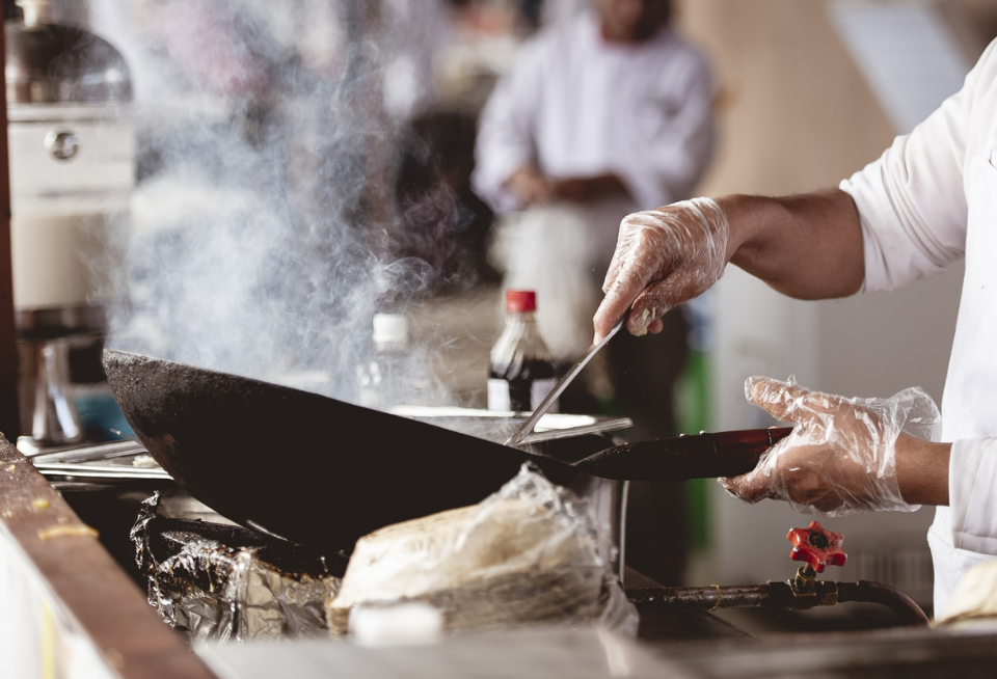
Depth to the plastic wrap seen at column 491, row 564, please.
a) 10.23 m
b) 2.31 m
c) 4.86 m
d) 1.10 m
d
Quick check: the transparent plastic glove seen at column 834, row 447 wider than 0.26 m?
a) Yes
b) No
b
What's the length of the vector from the crumpled foil seen at column 226, row 588 to the black wok seen at column 358, row 454?
a) 0.31 m
b) 0.19 m
c) 0.12 m
b
